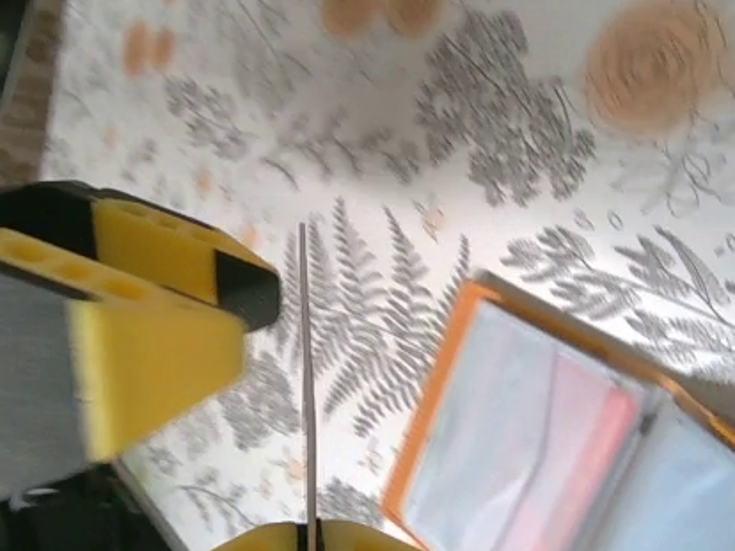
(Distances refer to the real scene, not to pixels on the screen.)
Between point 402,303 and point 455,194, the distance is 5.0 cm.
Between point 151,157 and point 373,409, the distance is 24.6 cm.
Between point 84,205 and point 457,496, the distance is 16.3 cm.
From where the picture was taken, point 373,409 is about 29.8 cm away.
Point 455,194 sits 27.0 cm from the camera.
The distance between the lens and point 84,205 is 19.8 cm.
